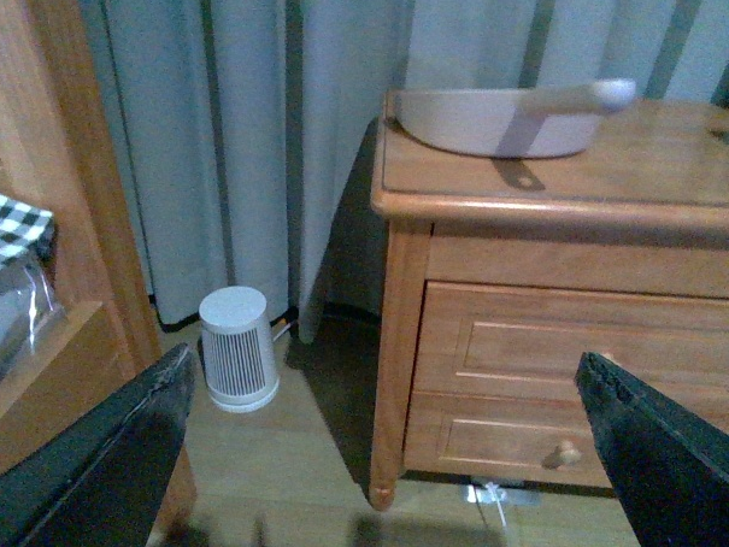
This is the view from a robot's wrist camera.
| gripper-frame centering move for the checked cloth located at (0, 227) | left 279 mm and down 93 mm |
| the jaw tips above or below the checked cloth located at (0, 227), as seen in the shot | below |
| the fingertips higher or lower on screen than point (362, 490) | higher |
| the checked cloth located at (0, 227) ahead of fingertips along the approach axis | 264 mm |
